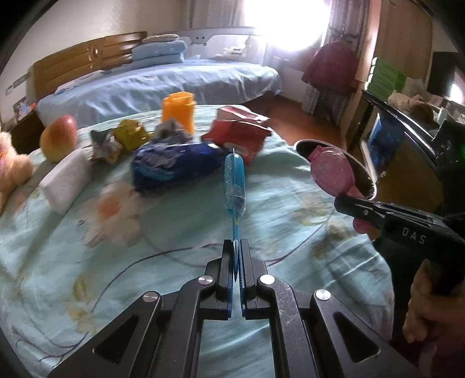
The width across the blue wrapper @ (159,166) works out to 1.6 inches.
